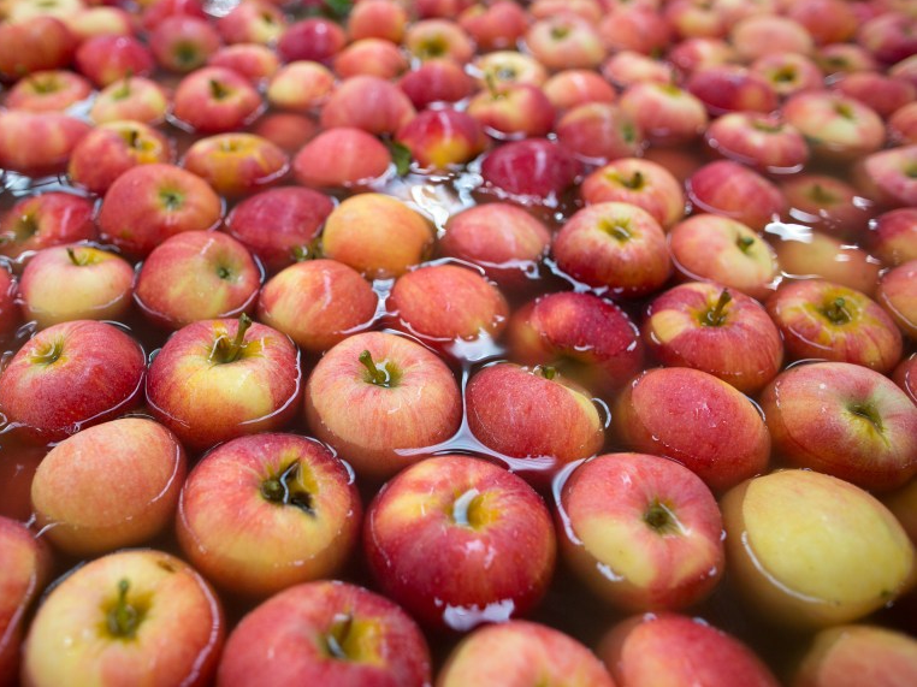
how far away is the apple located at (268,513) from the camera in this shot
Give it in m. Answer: 0.307
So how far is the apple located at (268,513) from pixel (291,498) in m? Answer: 0.014
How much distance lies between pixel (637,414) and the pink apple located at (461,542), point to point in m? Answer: 0.115
